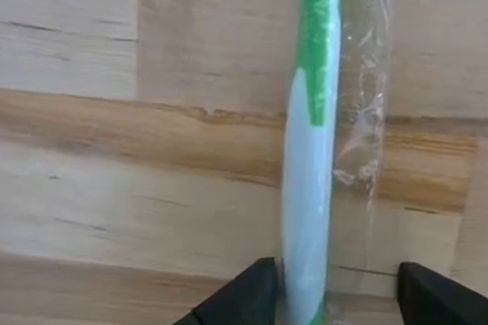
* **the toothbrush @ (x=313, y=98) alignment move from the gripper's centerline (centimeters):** 1 to the left / 5 up
